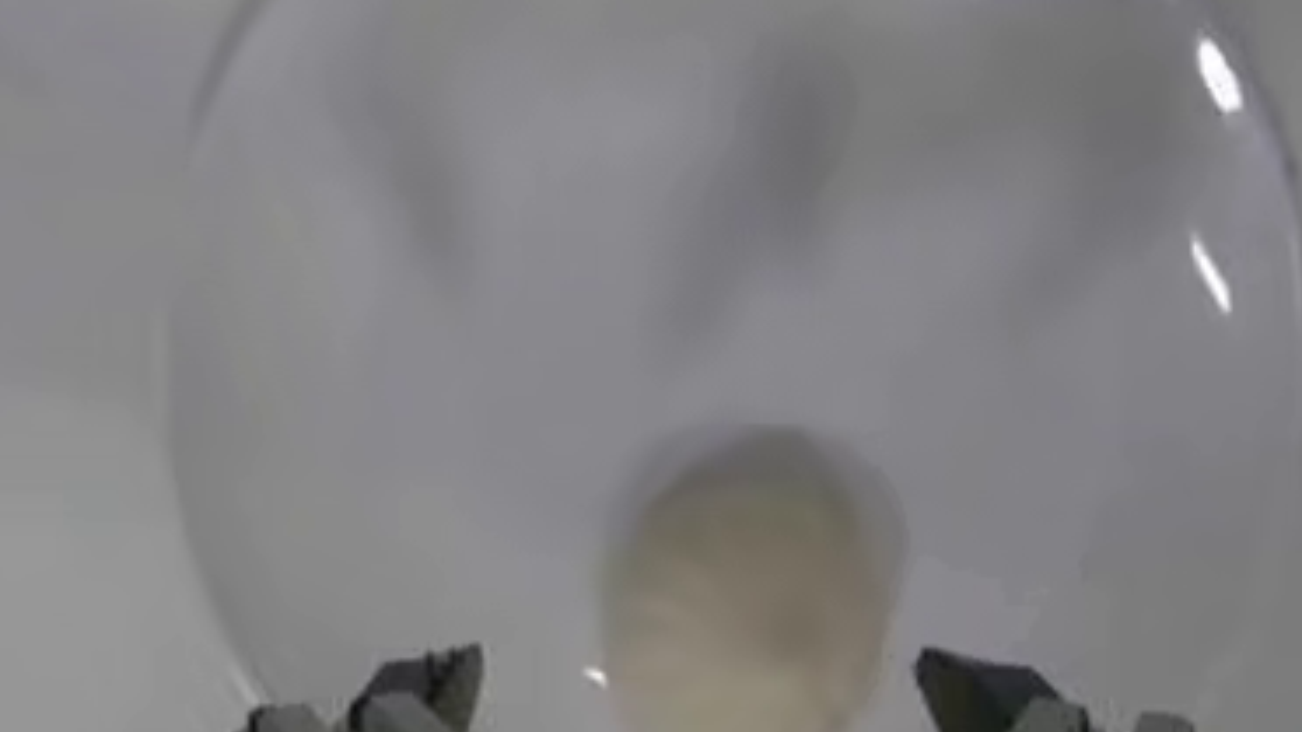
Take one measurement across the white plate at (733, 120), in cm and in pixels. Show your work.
True span ≈ 30.3 cm
Edge pixels: (194, 264), (1296, 264)
Apparent span = 1296 - 194 = 1102 px
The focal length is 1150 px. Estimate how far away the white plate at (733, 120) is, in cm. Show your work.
Distance from the camera = focal length * true span / apparent span = 1150 * 30.3 / 1102 = 31.6 cm
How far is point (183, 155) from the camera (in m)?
0.30
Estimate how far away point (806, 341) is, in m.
0.32
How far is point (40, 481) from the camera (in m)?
0.30
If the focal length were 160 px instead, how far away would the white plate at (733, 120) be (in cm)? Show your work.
Distance from the camera = focal length * true span / apparent span = 160 * 30.3 / 1102 = 4.4 cm
